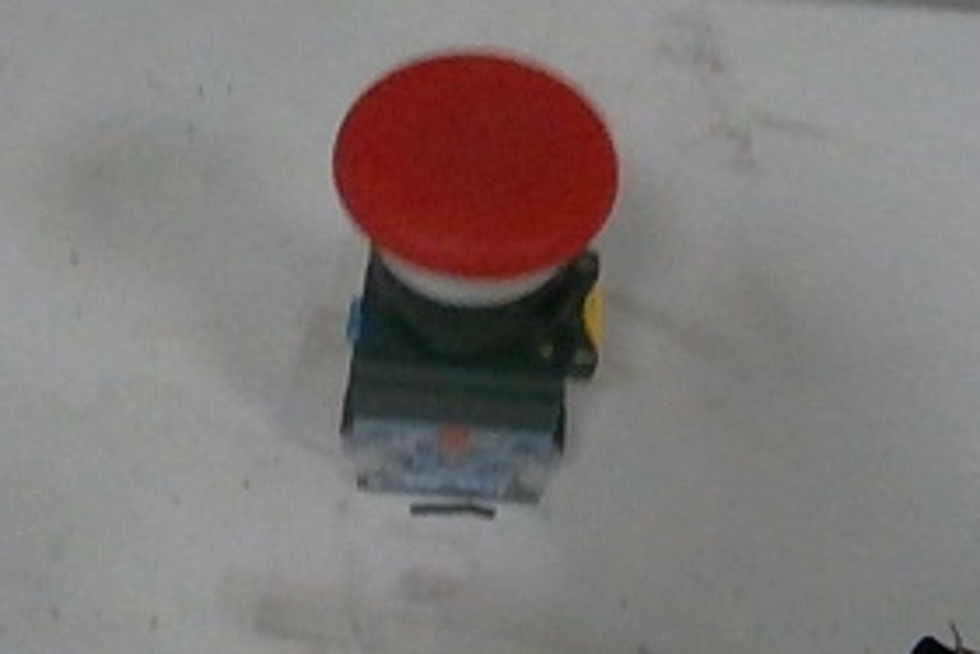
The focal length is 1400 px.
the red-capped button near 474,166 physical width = 4 centimetres.
